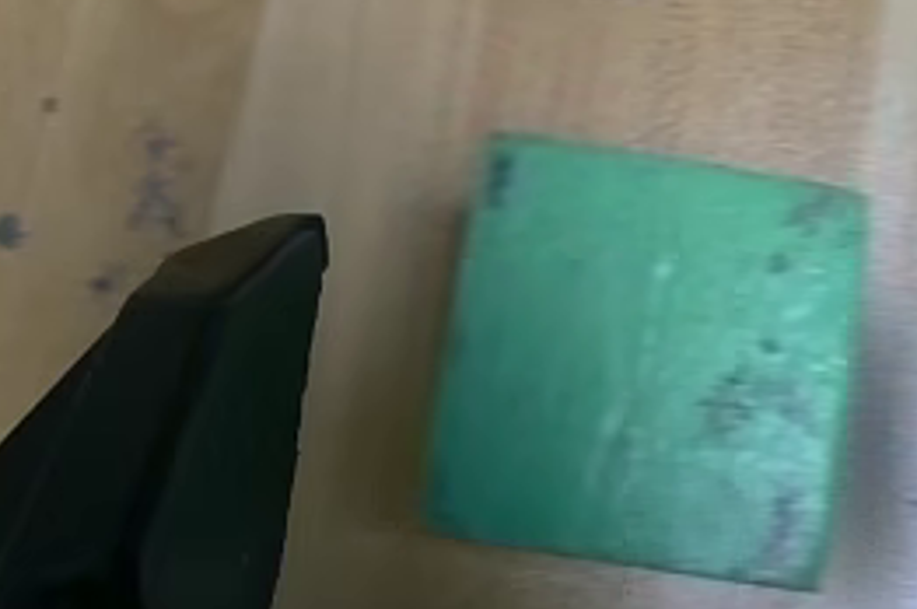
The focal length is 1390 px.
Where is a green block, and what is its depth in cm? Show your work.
Position in the image: (649, 351)
Endpoints: (620, 563), (681, 161)
Span in pixels = sqrt((681 - 620)**2 + (563 - 161)**2) = 407 px
Actual span ~ 4.0 cm
Distance = focal length * actual span / span in pixels = 1390 * 4.0 / 407 = 13.7 cm
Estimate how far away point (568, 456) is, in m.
0.134
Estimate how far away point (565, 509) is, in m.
0.133
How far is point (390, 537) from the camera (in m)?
0.170
